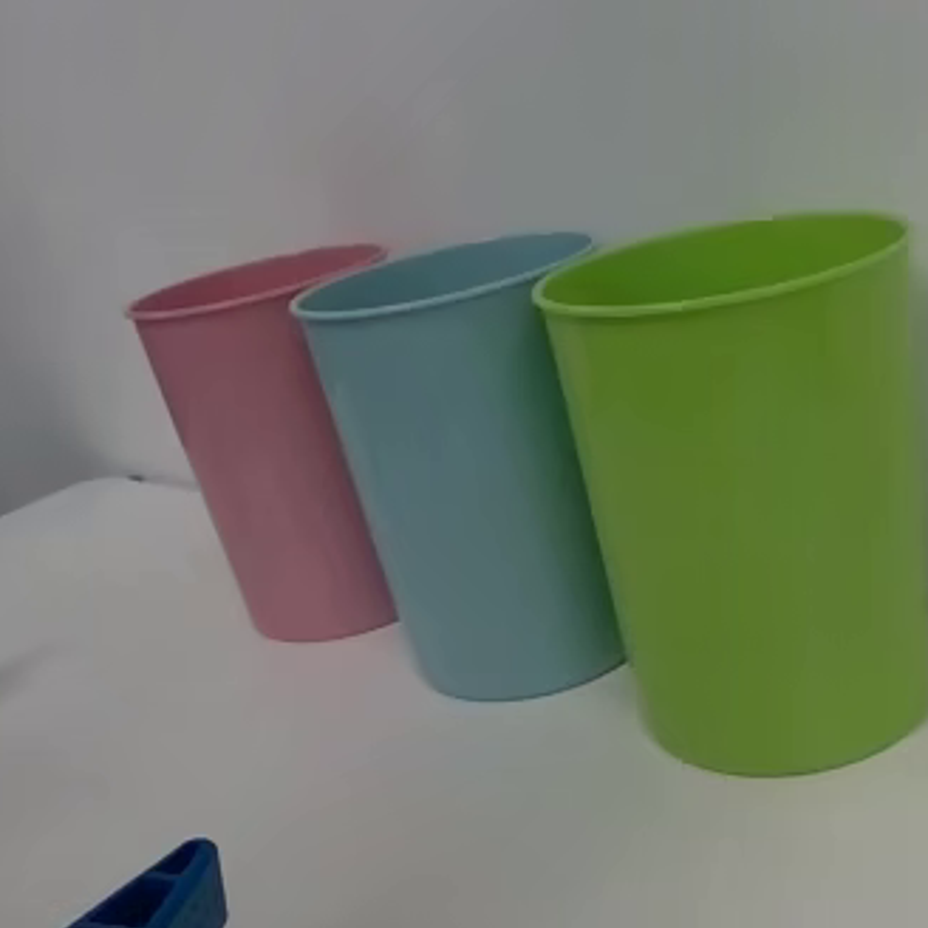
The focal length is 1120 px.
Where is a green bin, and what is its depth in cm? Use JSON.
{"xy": [765, 496], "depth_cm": 44.7}
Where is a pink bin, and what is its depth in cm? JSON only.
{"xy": [256, 454], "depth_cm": 66.0}
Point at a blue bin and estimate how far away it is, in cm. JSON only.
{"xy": [465, 465], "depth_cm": 54.7}
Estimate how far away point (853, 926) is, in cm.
42.0
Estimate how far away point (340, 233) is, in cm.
77.1
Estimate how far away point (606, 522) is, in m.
0.500
